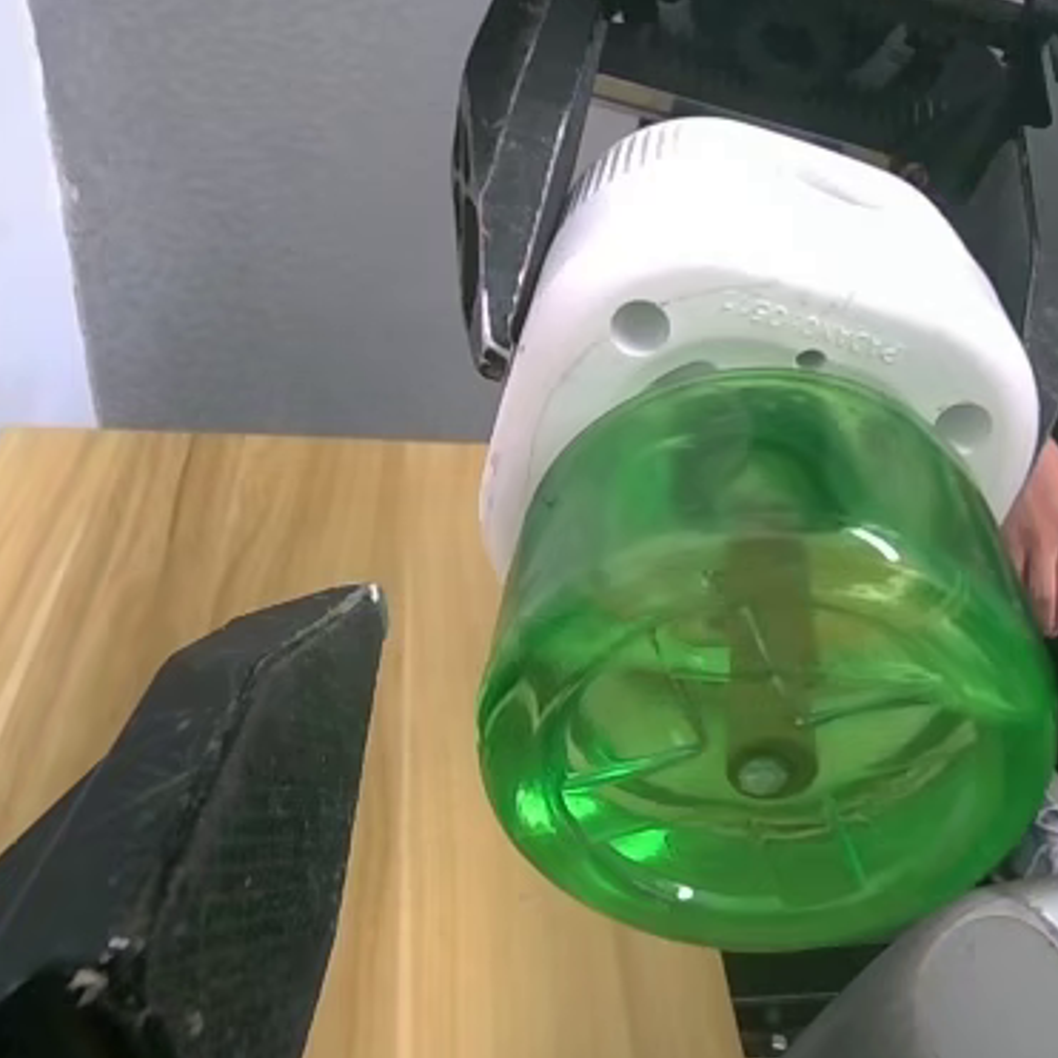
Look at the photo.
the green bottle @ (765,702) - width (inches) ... 2
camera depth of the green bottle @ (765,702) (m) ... 0.09
